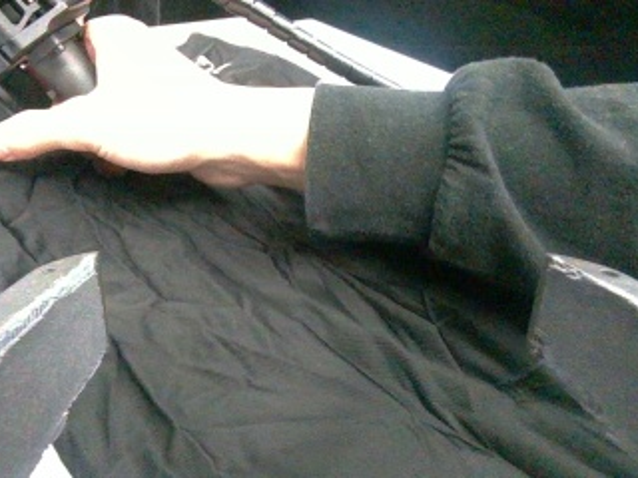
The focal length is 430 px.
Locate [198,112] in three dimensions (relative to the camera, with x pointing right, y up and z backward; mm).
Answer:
(-55, 57, -191)

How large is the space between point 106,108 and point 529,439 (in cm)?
22.6

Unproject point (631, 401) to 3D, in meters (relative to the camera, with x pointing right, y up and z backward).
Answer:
(0.049, -0.026, -0.073)

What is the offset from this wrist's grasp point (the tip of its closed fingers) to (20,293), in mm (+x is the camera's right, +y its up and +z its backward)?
(-45, -1, 51)

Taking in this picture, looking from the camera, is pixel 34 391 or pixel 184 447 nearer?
pixel 34 391

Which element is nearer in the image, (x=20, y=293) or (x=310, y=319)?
(x=20, y=293)

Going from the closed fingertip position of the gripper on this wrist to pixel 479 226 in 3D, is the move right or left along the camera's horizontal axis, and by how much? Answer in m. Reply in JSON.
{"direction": "right", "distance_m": 0.067}

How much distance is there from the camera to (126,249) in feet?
0.669

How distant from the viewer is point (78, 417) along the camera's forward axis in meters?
0.141

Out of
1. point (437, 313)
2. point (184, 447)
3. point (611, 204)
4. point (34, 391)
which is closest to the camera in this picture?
point (34, 391)

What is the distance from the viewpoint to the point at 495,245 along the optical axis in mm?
187

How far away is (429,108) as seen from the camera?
19.0 centimetres

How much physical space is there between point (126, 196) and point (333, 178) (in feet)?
0.392

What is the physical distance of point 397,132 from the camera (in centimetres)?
18.7

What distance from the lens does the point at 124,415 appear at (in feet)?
0.481

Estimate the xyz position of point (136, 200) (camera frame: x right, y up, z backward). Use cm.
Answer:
(-10.1, 2.1, -23.0)

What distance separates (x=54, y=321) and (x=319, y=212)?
0.141m

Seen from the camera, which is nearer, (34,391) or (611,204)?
(34,391)

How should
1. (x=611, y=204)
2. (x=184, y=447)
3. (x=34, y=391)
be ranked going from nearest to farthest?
(x=34, y=391), (x=184, y=447), (x=611, y=204)

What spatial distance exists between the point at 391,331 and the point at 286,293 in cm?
5.3

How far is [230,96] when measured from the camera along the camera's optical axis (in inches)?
7.72

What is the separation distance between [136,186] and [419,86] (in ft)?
1.239

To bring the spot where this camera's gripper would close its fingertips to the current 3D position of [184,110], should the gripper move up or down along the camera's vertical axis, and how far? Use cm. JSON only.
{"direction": "up", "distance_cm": 6.6}

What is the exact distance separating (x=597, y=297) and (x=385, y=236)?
128mm

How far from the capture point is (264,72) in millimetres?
402

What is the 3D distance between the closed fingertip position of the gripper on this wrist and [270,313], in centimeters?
9.1

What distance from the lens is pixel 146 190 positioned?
9.40 inches
